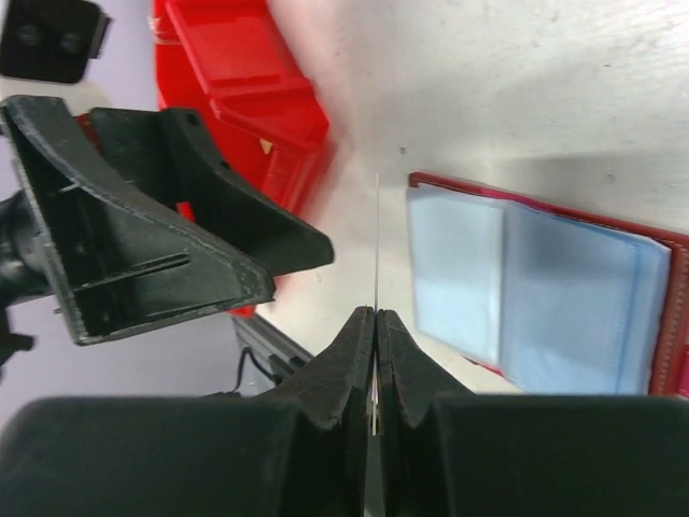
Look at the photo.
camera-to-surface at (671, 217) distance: 15.2 cm
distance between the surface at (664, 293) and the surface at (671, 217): 2.8 cm
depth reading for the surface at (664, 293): 15.8 cm
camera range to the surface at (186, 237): 18.5 cm
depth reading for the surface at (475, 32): 20.4 cm
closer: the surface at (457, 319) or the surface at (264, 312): the surface at (457, 319)
